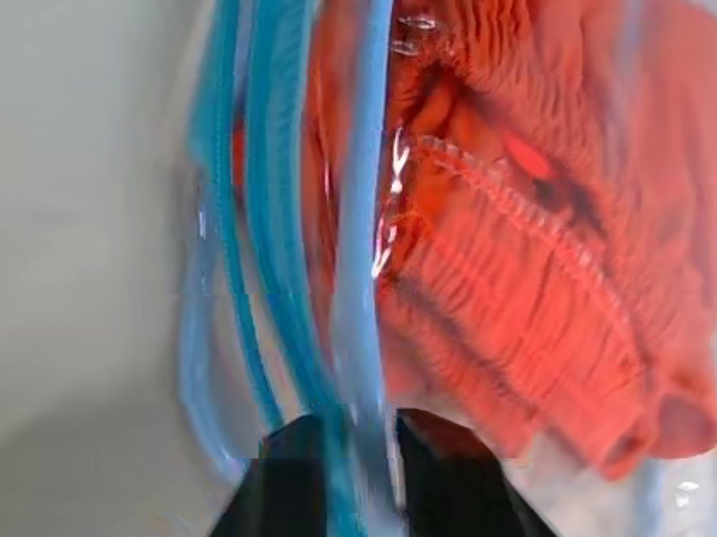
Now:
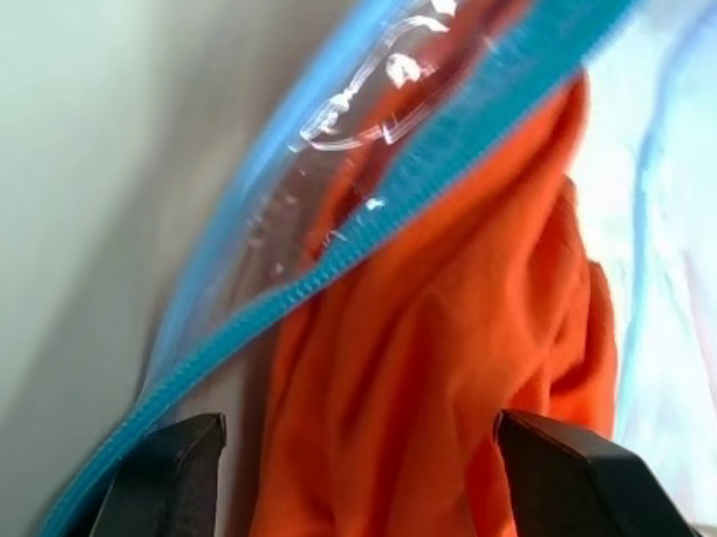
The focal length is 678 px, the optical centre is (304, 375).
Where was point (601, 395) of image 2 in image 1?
[678, 170]
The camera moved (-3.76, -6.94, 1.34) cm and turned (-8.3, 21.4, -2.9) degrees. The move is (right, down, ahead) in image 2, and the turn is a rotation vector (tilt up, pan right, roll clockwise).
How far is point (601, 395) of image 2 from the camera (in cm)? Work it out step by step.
Match in image 1: (678, 170)
Lens distortion: small
Without the rotation = (678, 170) rotated by (8.3, -21.4, 2.9) degrees = (414, 102)
Shift in y = 102 - 395 = -293 px
Pixels from centre = 102 - 375 = -273 px
Depth = (focal length * move down - pixels from centre * move ahead) / shift = (678 * (-6.94) - (-273) * 1.34) / (-293) = (-4705.32 - (-365.82)) / (-293) = -4339.5 / (-293) = 14.8 cm
